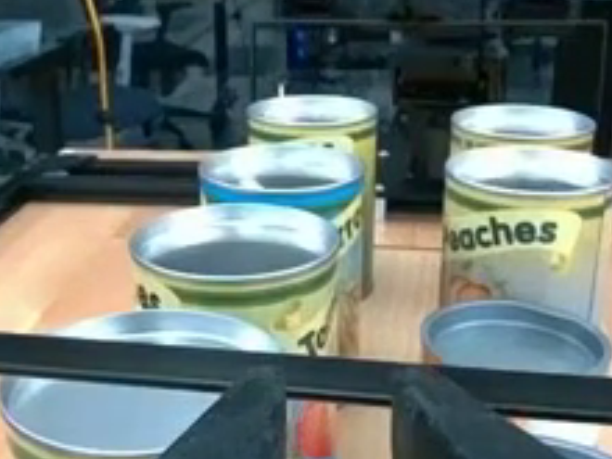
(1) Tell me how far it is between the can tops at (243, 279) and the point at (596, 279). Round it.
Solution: 16 centimetres
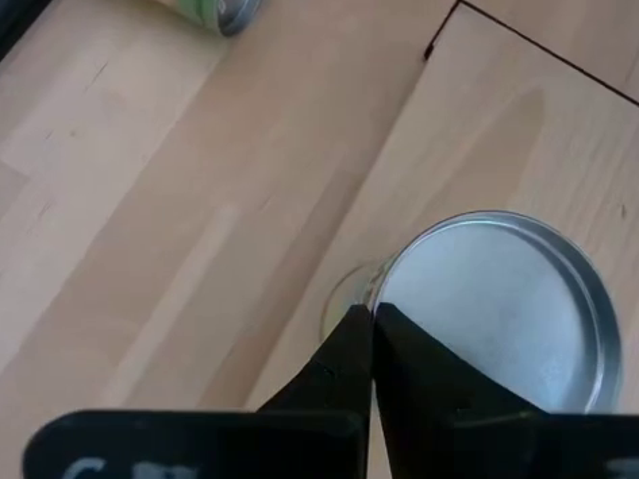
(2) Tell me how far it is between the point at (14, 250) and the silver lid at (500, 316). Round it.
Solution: 25 centimetres
